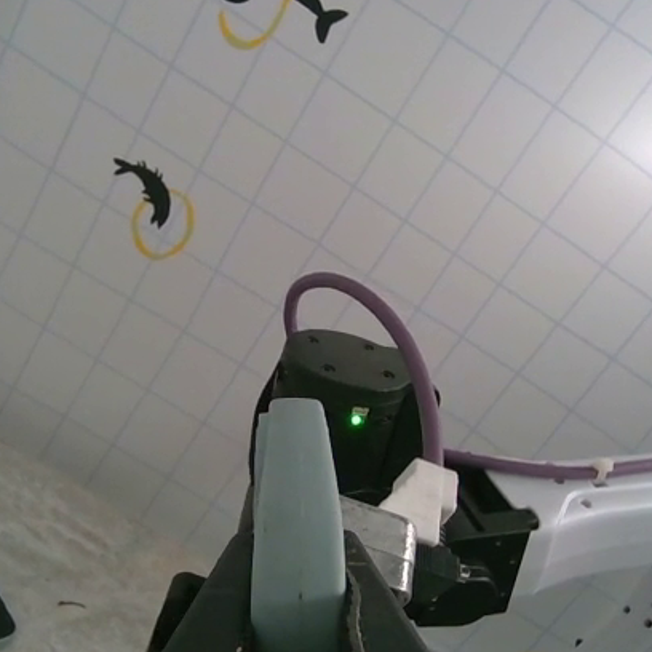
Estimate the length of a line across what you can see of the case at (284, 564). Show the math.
Actual size ≈ 1.2 cm
Edges: (251, 564), (344, 564)
Apparent size = 344 - 251 = 93 px
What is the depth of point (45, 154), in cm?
67.8
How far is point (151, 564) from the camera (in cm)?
66.2
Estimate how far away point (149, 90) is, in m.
0.654
